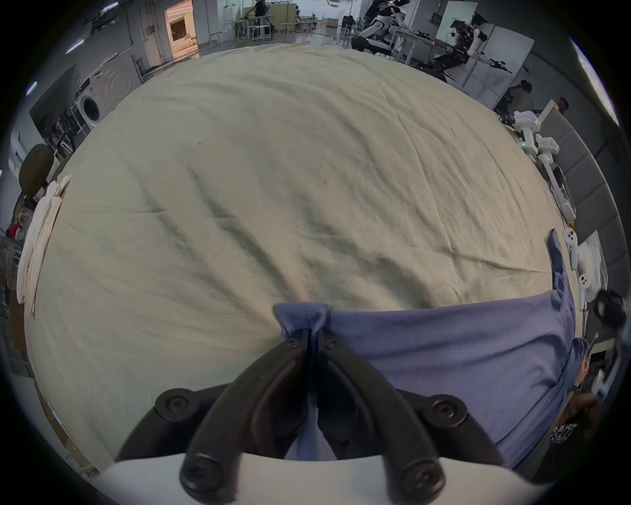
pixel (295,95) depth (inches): 6.7
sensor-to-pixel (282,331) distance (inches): 3.8
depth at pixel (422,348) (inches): 4.0
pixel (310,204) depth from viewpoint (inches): 4.6
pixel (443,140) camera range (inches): 6.8
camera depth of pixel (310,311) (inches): 3.8
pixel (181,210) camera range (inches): 4.2
